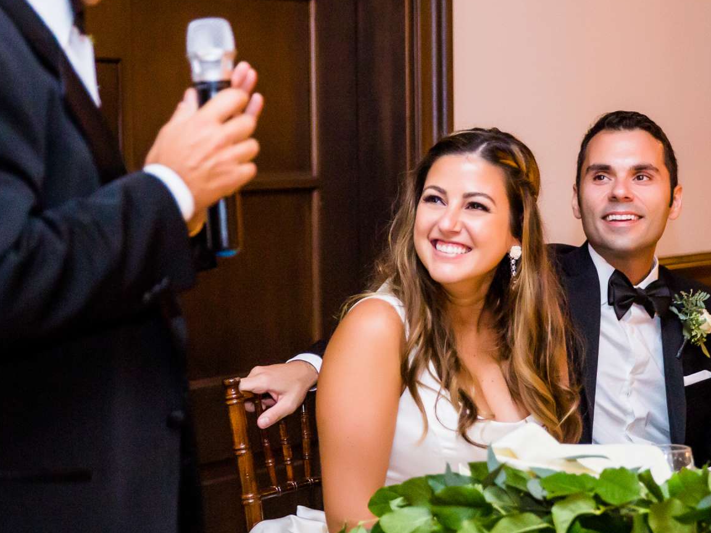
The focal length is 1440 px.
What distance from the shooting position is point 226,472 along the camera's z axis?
10.4 feet

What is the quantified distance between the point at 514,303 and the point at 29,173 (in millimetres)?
1397

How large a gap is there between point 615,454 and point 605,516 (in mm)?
204

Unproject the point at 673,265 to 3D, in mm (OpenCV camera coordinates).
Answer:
(888, -2, 4003)

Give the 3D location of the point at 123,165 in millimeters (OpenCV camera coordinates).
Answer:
(-253, -111, 1585)

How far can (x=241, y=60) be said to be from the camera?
3193mm

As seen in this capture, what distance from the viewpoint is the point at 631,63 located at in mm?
3914

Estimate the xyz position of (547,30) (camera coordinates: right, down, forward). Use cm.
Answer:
(49, -60, 362)

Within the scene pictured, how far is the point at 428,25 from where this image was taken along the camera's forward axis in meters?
3.24

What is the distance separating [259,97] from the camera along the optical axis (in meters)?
1.45

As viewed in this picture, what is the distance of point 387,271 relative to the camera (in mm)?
2560

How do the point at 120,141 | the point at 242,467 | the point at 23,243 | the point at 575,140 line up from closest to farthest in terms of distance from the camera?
the point at 23,243, the point at 242,467, the point at 120,141, the point at 575,140

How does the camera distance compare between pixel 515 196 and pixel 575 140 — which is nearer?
pixel 515 196

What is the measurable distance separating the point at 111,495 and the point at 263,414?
91 cm

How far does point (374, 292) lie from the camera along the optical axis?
2497 mm

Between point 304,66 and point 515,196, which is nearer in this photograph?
point 515,196

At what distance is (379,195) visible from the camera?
333 centimetres

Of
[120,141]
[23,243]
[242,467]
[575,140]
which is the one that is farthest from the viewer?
[575,140]

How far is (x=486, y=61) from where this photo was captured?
3.43 meters

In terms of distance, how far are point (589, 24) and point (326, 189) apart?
938mm

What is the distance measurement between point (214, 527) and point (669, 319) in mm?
1066

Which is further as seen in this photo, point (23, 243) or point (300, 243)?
point (300, 243)

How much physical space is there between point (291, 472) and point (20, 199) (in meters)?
1.31
